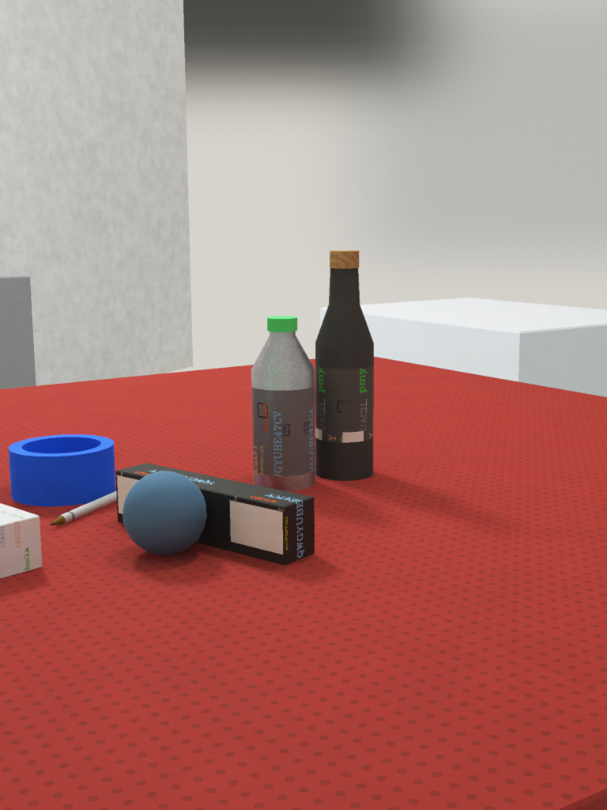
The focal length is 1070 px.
[request] Next, the distance between the bottle at (x=283, y=410) and the box at (x=242, y=515).
[reply] 20.6 centimetres
[request] camera to the point at (x=371, y=452) distance pls
[reply] 110.1 centimetres
[request] Estimate depth: the bottle at (x=283, y=410).
[reply] 103.5 centimetres
[request] I want to know how far the pen at (x=85, y=509) is from the camera.
[reply] 96.7 centimetres
[request] depth of the box at (x=242, y=515)
[reply] 84.8 centimetres
[request] Out of the point at (x=121, y=305) and the point at (x=116, y=516), which one is the farther away?
[reply] the point at (x=121, y=305)
[request] The point at (x=110, y=77) and the point at (x=292, y=463): which of them is farther from the lens?
[reply] the point at (x=110, y=77)
